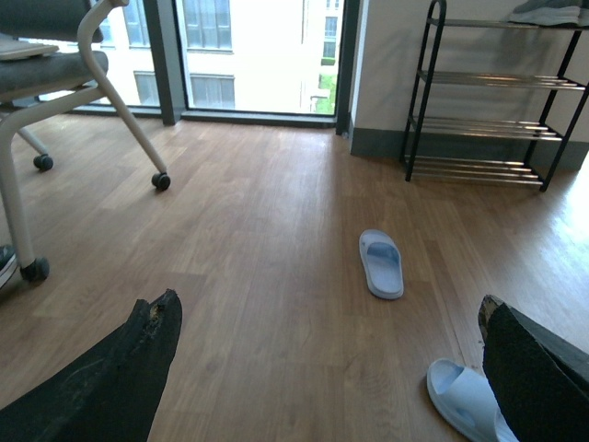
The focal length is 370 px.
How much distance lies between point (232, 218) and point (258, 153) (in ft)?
1.791

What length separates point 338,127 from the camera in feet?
5.851

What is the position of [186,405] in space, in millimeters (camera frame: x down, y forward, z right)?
(294, 598, -176)

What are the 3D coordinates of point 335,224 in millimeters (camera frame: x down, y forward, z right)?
(-5, 1078, 122)

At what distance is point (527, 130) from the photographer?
1.366m

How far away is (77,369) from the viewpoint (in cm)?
7.0

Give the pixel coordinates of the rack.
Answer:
[492, 102]

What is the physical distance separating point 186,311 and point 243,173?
71.5cm

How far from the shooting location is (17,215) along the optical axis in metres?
0.768

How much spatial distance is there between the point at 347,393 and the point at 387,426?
0.081m

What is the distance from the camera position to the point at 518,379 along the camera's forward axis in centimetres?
8.3

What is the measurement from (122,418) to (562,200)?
151.1cm

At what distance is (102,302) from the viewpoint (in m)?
0.785

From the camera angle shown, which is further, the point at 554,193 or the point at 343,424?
the point at 554,193

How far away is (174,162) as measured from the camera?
1.450 metres

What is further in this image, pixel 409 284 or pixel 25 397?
pixel 409 284

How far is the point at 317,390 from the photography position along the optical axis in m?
0.629

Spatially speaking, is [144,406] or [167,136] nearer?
[144,406]
